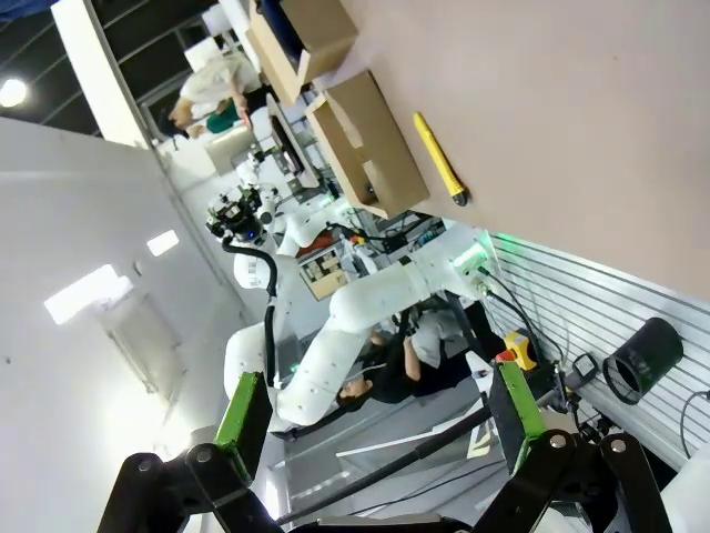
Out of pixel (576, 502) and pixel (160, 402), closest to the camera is pixel (576, 502).
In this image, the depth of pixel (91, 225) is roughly 296.6 centimeters.
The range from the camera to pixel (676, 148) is 18.6 centimeters.
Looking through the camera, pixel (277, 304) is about 106.3 centimeters away.
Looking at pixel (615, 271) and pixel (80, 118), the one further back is pixel (80, 118).
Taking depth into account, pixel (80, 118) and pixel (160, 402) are 541.8 centimeters apart.
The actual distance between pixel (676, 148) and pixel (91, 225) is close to 372.9 centimeters.
